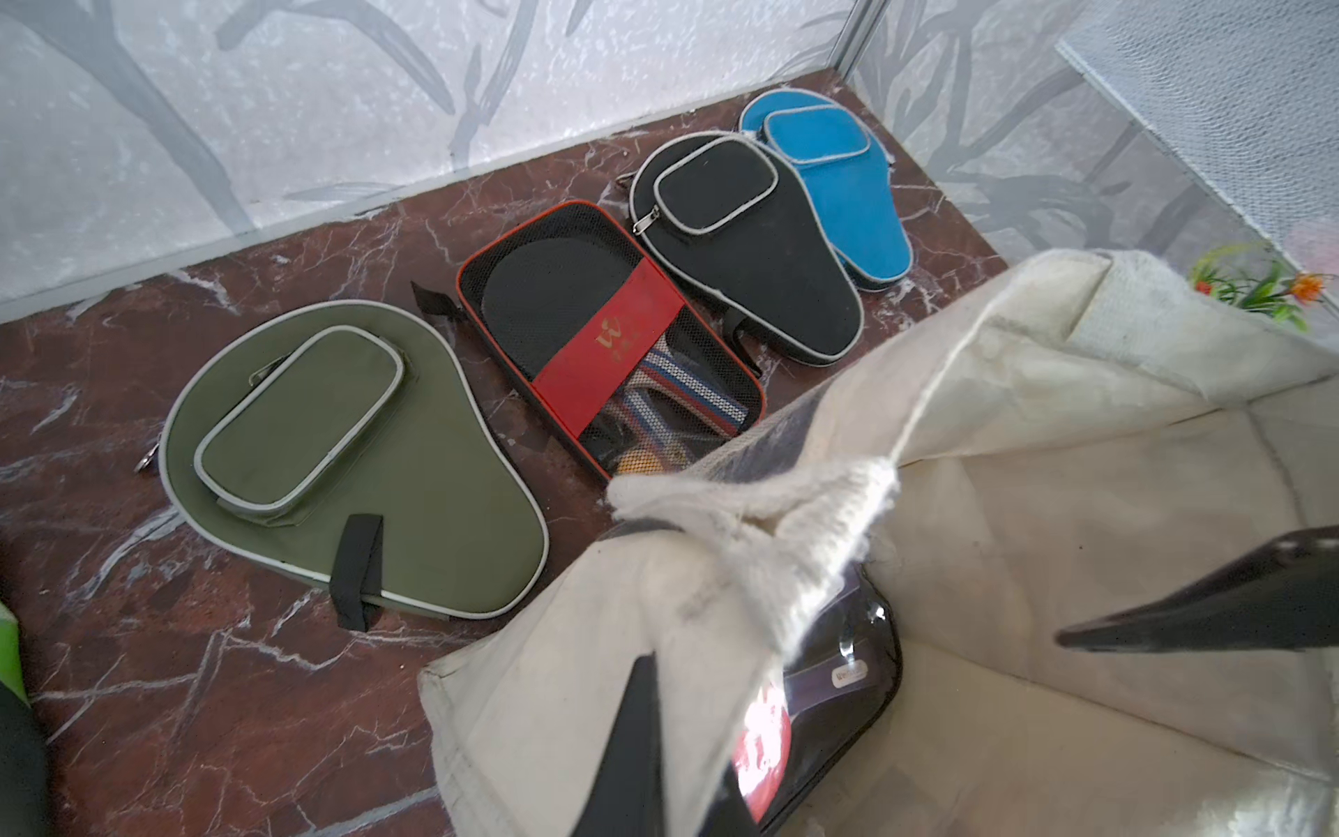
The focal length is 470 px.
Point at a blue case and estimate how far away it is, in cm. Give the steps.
Pixel: (802, 123)
Edges: (775, 90), (909, 268)
Apparent size = sqrt((909 - 775)^2 + (268 - 90)^2) = 223 px
Physical size ≈ 27.7 cm
Depth = focal length * physical size / apparent size = 470 * 27.7 / 223 = 58.4 cm
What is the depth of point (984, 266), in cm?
62.4
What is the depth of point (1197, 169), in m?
0.425
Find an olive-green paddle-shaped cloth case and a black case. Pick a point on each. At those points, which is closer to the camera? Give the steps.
Olive-green paddle-shaped cloth case: pixel (332, 463), depth ≈ 34.0 cm
Black case: pixel (718, 201), depth ≈ 49.2 cm
Depths: 34.0 < 49.2
Closer: olive-green paddle-shaped cloth case
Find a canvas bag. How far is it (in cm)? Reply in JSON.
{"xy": [1104, 413], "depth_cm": 18.4}
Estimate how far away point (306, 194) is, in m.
0.437
